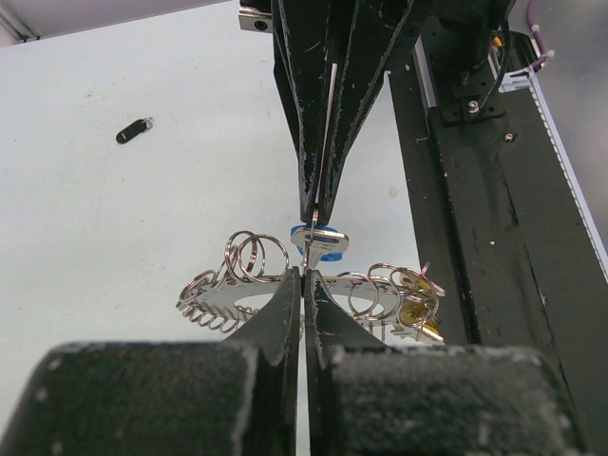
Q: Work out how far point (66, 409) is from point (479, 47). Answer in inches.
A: 19.7 inches
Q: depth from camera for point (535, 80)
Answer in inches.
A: 17.5 inches
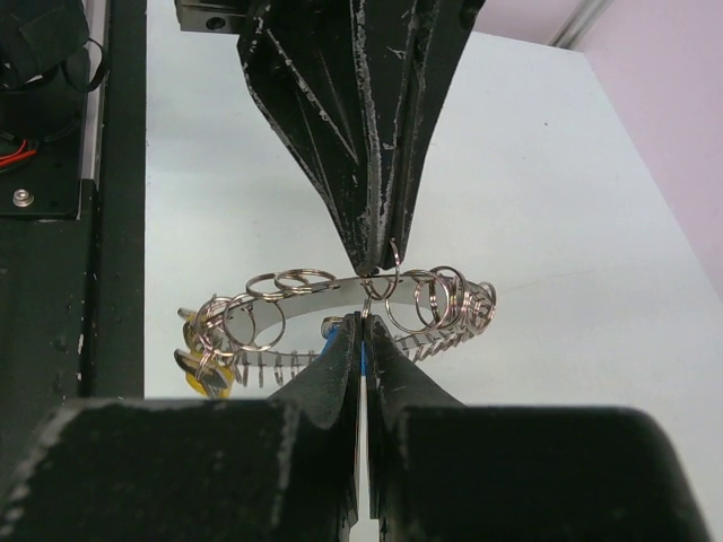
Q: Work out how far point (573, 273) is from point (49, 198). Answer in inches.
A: 21.1 inches
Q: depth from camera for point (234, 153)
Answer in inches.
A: 17.6 inches
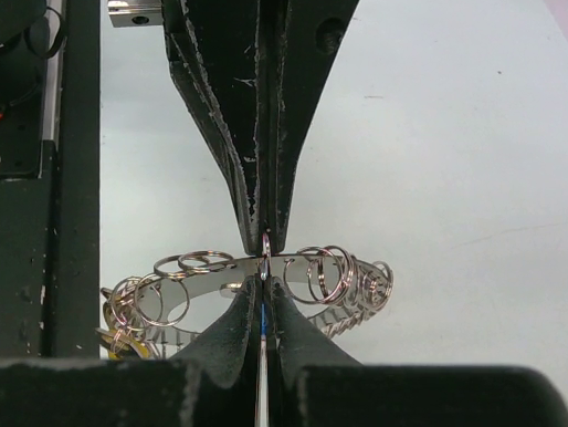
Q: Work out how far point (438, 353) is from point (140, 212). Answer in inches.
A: 11.9 inches
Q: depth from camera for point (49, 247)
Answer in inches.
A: 13.9 inches
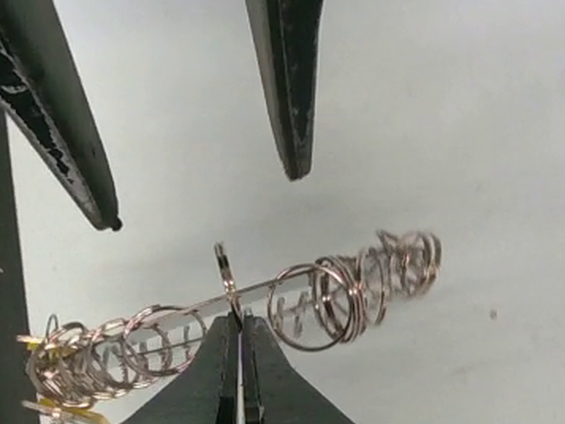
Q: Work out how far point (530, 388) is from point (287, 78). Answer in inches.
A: 11.0 inches
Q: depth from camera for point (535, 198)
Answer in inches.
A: 14.2 inches
